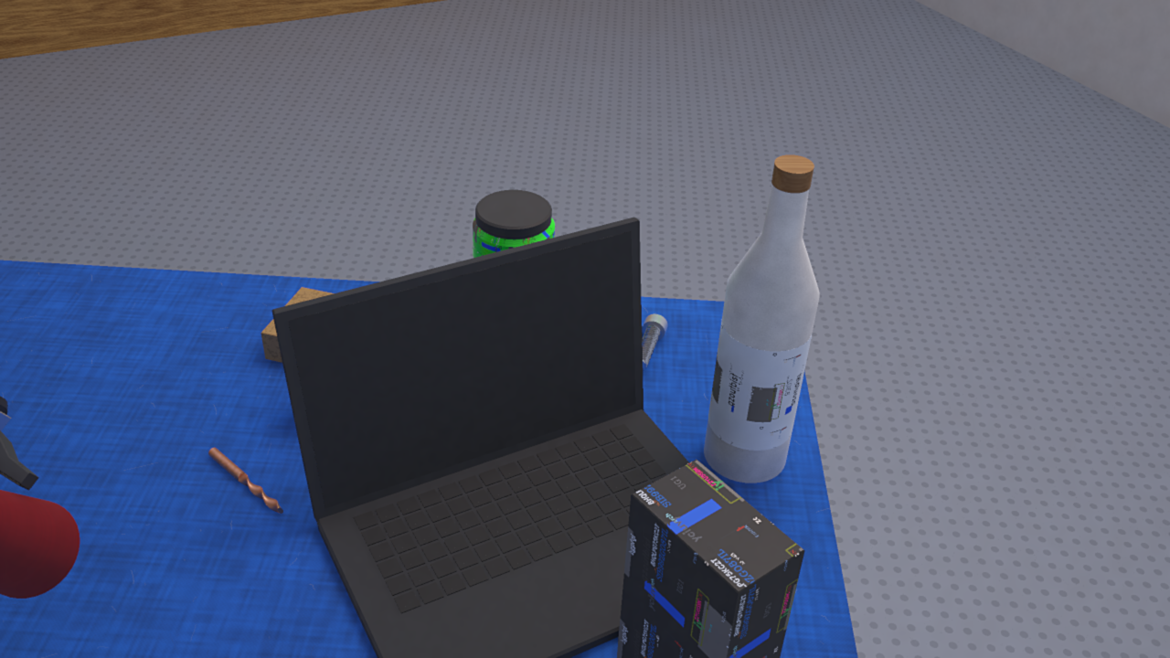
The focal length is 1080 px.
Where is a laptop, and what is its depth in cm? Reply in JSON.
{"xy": [480, 444], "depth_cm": 94.7}
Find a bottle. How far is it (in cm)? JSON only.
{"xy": [764, 337], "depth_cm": 87.0}
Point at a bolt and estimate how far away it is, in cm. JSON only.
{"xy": [651, 335], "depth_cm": 110.6}
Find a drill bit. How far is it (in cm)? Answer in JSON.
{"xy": [244, 479], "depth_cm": 93.8}
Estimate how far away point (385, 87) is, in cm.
381.1
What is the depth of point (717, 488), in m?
0.712
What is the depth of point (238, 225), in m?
3.038
